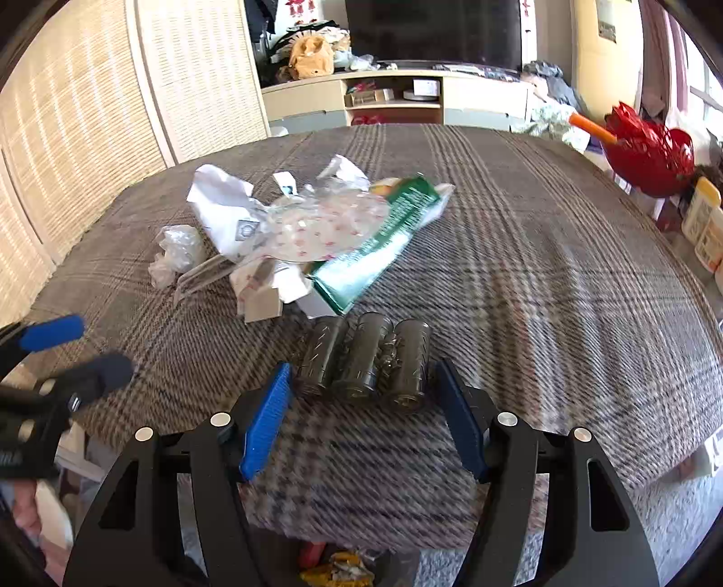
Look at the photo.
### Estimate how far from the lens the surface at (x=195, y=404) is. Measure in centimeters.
12.0 centimeters

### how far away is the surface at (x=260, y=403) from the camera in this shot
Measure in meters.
0.085 meters

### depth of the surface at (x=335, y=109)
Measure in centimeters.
121.0 centimeters

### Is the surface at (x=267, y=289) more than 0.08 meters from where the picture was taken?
Yes

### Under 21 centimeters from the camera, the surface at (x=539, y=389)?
Yes

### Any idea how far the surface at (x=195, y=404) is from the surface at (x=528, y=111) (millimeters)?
1669 millimeters

